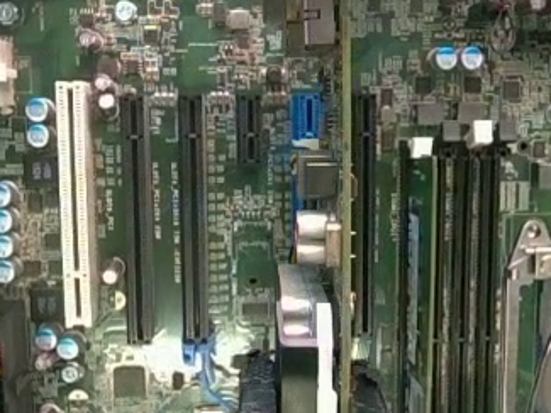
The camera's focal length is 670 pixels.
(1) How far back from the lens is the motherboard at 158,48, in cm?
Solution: 23.7
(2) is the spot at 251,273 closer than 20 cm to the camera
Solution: No.
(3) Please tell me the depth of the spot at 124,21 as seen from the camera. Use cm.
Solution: 23.4
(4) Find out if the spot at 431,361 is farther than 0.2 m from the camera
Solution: Yes.
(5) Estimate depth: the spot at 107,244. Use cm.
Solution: 24.4
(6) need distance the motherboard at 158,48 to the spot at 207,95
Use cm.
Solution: 2.4
